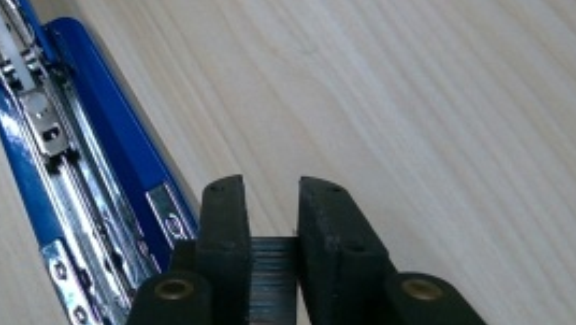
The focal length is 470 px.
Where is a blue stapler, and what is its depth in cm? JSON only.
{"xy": [110, 214], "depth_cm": 16.8}
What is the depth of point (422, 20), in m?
0.189
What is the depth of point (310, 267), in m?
0.087
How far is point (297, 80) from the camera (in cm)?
18.9
